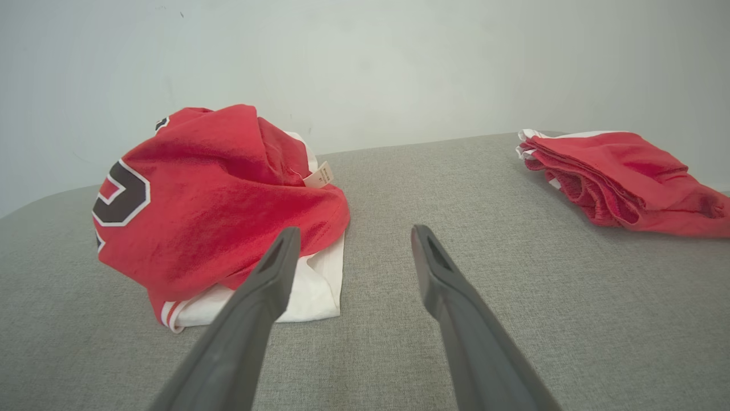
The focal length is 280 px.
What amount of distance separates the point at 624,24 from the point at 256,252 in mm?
757

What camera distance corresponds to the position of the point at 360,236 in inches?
10.45

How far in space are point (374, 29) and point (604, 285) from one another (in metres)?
0.540

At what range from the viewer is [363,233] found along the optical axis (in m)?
0.269

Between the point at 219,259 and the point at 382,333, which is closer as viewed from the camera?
the point at 382,333

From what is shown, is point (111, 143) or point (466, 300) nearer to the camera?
point (466, 300)

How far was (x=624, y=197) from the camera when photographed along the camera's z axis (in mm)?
217

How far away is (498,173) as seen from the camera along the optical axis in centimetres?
33.6

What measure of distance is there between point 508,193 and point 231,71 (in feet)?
1.860

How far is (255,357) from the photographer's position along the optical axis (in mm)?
69

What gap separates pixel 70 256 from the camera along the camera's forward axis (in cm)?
29.5

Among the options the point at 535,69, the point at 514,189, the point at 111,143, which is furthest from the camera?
the point at 111,143

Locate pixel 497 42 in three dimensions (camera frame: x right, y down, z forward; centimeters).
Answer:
(25.0, -34.9, 52.1)

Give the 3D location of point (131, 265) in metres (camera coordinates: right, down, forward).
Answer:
(-0.161, 0.028, 0.186)

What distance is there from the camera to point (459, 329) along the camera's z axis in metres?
0.069

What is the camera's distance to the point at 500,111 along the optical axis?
0.587 metres

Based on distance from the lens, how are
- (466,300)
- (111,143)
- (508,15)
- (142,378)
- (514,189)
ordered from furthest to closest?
(111,143), (508,15), (514,189), (142,378), (466,300)

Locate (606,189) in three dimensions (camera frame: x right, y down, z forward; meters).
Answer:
(0.201, -0.030, 0.226)

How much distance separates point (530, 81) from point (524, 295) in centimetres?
53.9

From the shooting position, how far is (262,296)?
3.05 inches

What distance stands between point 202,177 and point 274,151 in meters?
0.058

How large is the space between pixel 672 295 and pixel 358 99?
1.821 feet

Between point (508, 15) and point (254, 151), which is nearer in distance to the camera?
point (254, 151)
